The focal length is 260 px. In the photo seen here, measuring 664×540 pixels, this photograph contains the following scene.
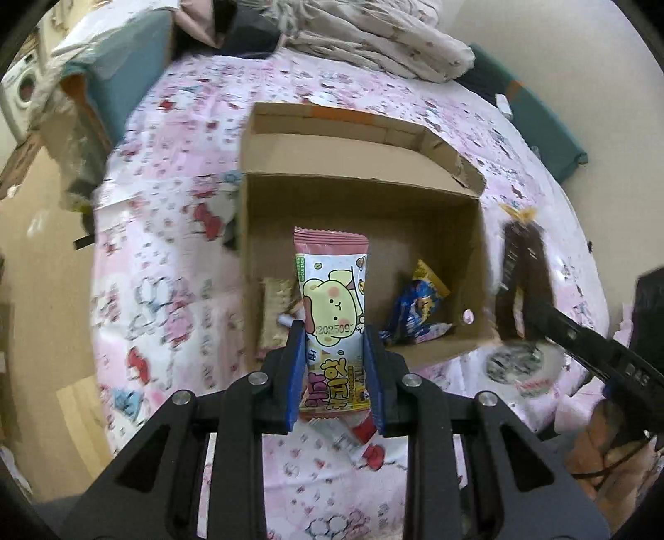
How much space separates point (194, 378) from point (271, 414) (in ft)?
0.771

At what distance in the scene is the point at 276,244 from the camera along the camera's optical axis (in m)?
0.305

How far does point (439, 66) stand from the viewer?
2.353ft

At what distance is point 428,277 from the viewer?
12.56 inches

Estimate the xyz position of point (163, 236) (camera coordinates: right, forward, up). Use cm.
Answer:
(-23.3, 29.4, 4.1)

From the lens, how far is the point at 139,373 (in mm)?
220

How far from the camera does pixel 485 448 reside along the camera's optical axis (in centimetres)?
4.5

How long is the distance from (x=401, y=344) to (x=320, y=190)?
209mm

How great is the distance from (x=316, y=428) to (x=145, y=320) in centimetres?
24.4

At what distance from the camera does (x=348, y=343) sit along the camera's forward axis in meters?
0.115

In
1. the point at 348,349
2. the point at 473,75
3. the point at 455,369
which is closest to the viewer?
the point at 348,349

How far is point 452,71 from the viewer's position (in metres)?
0.735

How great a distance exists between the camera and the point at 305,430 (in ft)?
0.824

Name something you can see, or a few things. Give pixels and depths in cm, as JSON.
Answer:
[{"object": "pale packet", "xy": [274, 311], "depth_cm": 27.7}, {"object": "pink snack packet", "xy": [332, 303], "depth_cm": 11.8}, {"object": "pink patterned bedspread", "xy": [174, 256], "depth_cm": 28.9}]

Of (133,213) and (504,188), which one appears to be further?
(504,188)

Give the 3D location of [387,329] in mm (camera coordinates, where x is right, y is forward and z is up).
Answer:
(68, 313, -80)

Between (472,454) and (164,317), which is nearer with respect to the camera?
(472,454)

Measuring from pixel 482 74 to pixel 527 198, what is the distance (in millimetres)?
840
